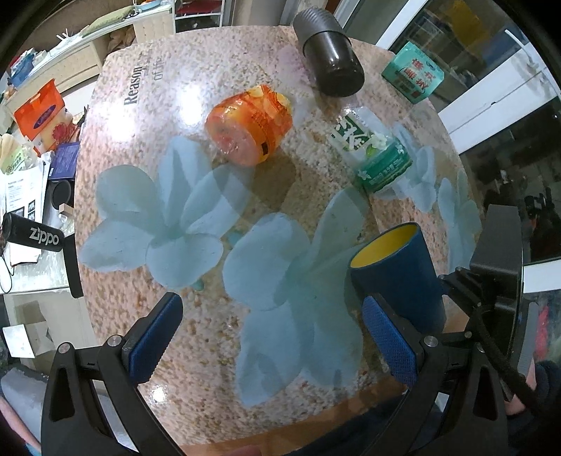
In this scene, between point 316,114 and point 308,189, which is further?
point 316,114

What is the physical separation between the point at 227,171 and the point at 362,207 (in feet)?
0.492

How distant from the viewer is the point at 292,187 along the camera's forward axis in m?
0.212

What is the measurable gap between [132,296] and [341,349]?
0.213 meters

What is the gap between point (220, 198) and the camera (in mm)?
194

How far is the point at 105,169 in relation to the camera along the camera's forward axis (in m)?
0.170

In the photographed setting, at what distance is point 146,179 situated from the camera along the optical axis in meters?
0.180

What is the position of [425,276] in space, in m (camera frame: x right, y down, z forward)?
(0.124, 0.036, 0.146)

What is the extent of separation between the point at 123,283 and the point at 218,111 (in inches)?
6.76

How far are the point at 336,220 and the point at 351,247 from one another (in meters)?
0.032

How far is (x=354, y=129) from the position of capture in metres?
0.179

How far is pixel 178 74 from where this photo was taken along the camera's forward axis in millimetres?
208

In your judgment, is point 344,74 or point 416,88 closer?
point 344,74

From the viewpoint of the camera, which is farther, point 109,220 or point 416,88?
point 416,88

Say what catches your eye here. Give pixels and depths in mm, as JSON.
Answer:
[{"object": "green-labelled bottle", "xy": [377, 154], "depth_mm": 178}, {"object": "table", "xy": [196, 316], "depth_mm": 171}, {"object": "navy cup", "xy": [400, 277], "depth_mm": 146}, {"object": "orange jar", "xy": [251, 125], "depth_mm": 145}, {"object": "teal box", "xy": [414, 72], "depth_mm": 234}]

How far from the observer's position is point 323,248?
0.682ft

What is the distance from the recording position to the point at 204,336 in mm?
169

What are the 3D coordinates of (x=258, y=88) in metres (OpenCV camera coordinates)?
(-0.015, -0.124, 0.155)
